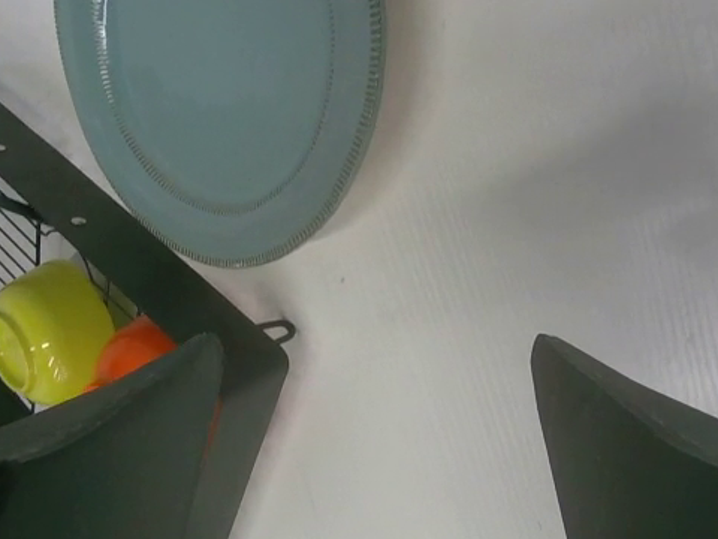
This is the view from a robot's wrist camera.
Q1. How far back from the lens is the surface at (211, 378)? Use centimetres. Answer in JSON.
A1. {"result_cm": 14.7}

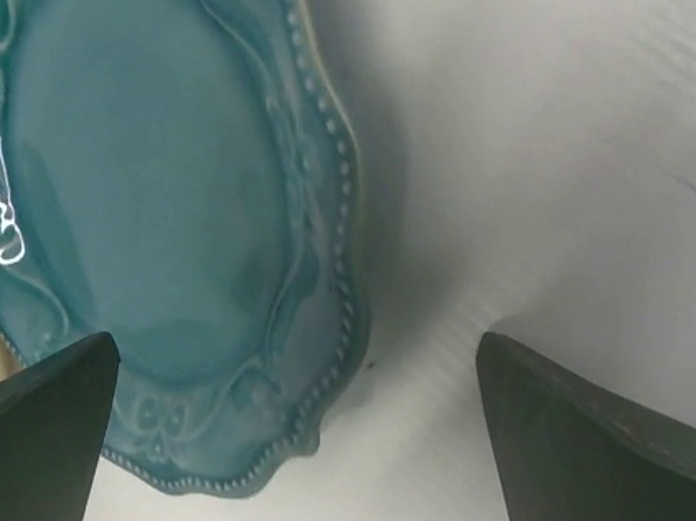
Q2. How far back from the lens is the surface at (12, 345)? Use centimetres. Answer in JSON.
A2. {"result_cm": 24.9}

